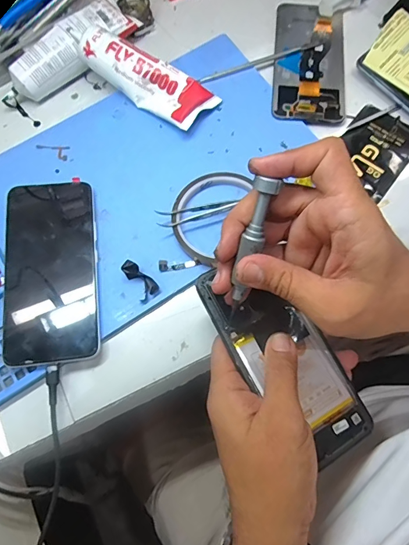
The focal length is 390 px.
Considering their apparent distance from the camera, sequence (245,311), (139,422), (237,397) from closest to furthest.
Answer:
1. (237,397)
2. (245,311)
3. (139,422)

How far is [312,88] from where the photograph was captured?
0.397 metres

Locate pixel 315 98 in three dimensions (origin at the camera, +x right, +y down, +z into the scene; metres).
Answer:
(0.113, -0.177, 0.392)

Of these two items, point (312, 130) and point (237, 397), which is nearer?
point (237, 397)

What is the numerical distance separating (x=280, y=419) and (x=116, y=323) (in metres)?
0.168

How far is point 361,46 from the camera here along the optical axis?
41.9 cm

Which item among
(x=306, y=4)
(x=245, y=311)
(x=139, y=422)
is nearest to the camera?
(x=245, y=311)

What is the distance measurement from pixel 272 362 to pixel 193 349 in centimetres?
8.8

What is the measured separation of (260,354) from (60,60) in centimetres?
36.0

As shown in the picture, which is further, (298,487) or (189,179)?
(189,179)

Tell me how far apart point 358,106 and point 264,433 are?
1.116 feet

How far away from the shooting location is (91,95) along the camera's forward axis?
1.400ft

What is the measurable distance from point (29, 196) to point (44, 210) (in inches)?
0.82

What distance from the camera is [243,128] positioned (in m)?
0.389

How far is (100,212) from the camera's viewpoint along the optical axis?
372 millimetres

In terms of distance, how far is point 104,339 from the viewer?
13.17 inches

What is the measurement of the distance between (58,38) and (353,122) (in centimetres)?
31.1

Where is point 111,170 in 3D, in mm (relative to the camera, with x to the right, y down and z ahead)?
(-91, -100, 388)

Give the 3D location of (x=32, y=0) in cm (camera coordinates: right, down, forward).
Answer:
(-19.0, -30.1, 43.9)

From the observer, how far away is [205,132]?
15.43 inches

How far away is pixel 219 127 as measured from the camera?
393mm

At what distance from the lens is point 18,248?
1.136ft

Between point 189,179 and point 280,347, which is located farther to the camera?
point 189,179
